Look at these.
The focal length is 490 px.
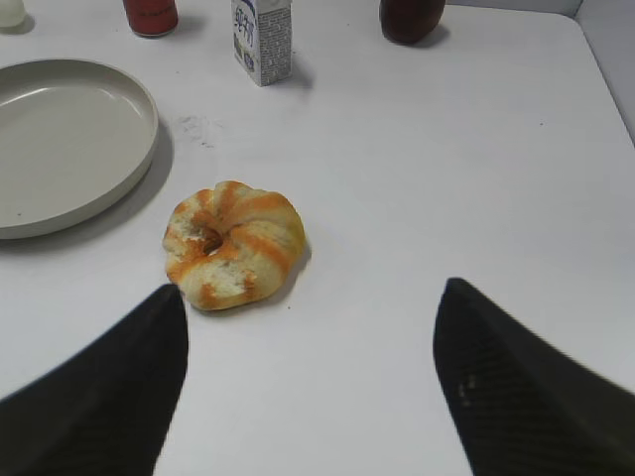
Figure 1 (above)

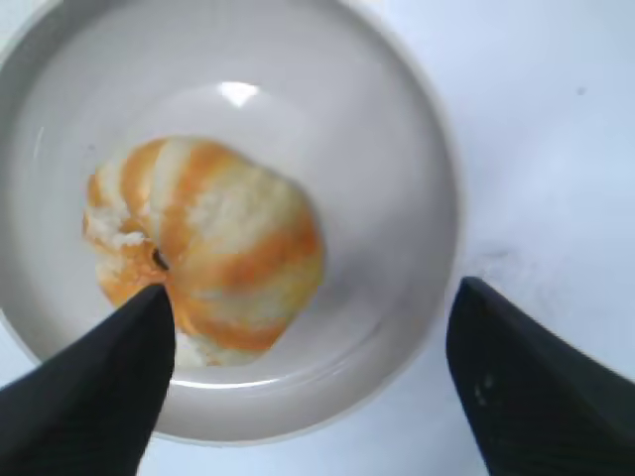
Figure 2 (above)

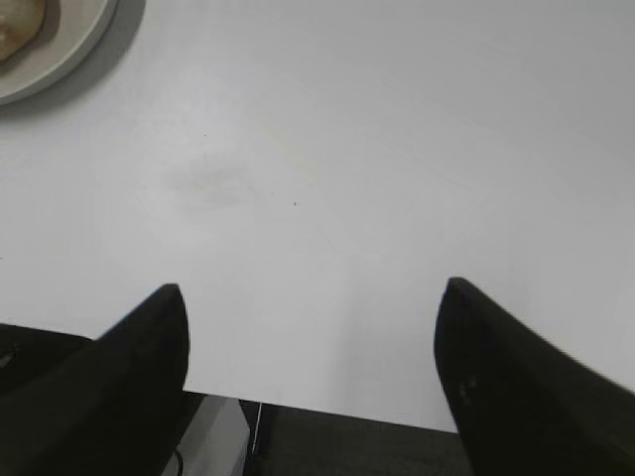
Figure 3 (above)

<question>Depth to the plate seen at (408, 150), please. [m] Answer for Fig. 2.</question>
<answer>Approximately 0.214 m.</answer>
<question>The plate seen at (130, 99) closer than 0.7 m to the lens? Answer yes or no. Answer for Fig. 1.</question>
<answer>Yes.</answer>
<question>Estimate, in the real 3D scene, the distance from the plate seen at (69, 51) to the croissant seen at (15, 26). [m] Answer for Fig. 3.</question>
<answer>About 0.049 m, straight-line.</answer>
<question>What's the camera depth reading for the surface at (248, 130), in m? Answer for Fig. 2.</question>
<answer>Close to 0.211 m.</answer>
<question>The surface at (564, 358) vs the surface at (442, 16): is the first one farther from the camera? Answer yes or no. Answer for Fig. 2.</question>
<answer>No.</answer>
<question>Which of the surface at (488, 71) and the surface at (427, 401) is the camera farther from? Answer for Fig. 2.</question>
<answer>The surface at (427, 401), it's more distant.</answer>
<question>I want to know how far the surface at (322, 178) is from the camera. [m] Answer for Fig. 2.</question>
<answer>0.216 m.</answer>
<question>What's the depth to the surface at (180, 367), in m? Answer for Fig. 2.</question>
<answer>Roughly 0.243 m from the viewpoint.</answer>
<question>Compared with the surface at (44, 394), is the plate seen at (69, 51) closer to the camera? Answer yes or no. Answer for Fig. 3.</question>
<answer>No.</answer>
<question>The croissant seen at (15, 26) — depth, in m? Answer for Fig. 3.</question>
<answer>It's 0.315 m away.</answer>
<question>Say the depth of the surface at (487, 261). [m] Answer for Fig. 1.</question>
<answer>It's 0.384 m away.</answer>
